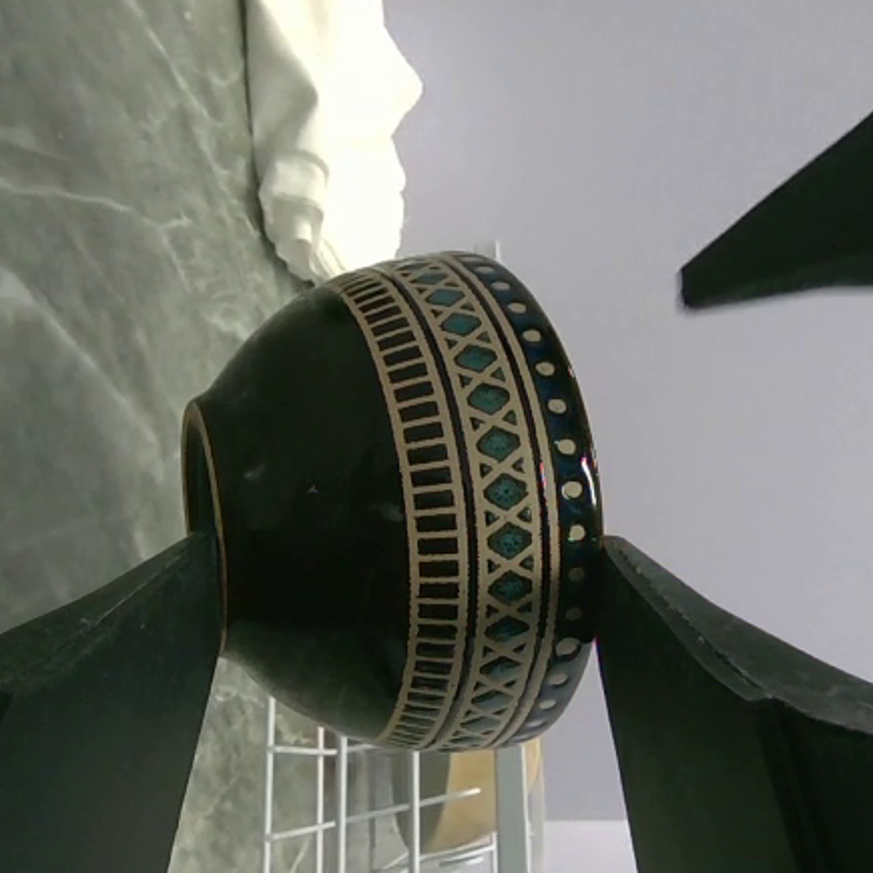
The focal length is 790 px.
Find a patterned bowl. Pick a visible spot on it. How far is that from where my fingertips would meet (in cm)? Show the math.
Where the fingertips would meet: pixel (406, 551), depth ≈ 14.9 cm
Patterned bowl: pixel (390, 472), depth ≈ 13.0 cm
Ahead = object depth - fingertip depth = 13.0 - 14.9 = -1.9 cm
Right of the fingertips ≈ -0.2 cm
Down from the fingertips ≈ -1.5 cm
Distance = sqrt(ahead^2 + right^2 + down^2) = sqrt((-1.9)^2 + (-0.2)^2 + (-1.5)^2) = 2.4 cm
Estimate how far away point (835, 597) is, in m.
0.737
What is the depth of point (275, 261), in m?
0.412
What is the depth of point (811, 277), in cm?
15.5
